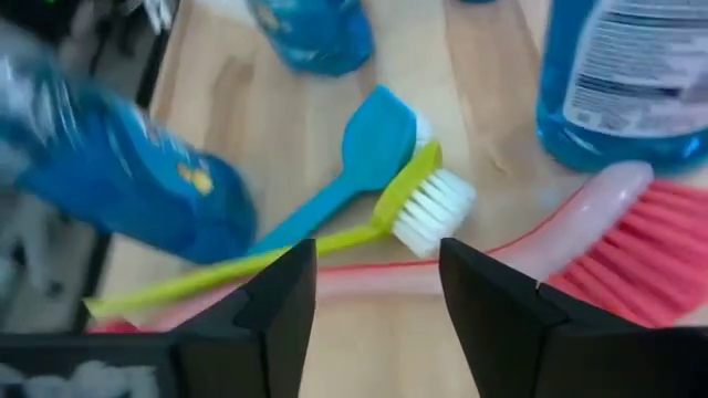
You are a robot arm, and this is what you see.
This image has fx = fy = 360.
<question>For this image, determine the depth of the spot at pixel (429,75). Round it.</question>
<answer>about 21 centimeters</answer>
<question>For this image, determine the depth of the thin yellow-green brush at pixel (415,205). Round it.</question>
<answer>about 14 centimeters</answer>
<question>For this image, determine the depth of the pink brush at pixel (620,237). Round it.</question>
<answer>about 13 centimeters</answer>
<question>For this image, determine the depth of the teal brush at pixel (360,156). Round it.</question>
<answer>about 17 centimeters</answer>
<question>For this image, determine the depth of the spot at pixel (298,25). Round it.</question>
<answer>about 20 centimeters</answer>
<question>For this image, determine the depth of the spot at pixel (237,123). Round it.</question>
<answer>about 24 centimeters</answer>
